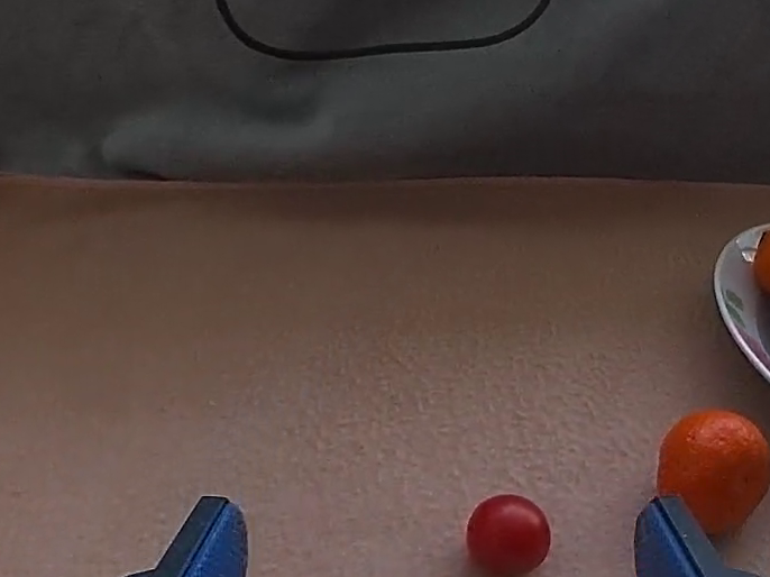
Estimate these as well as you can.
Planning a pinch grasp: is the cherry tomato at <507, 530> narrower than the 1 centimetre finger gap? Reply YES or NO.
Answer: NO.
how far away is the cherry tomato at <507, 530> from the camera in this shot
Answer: 19 centimetres.
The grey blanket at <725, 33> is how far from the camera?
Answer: 30 centimetres.
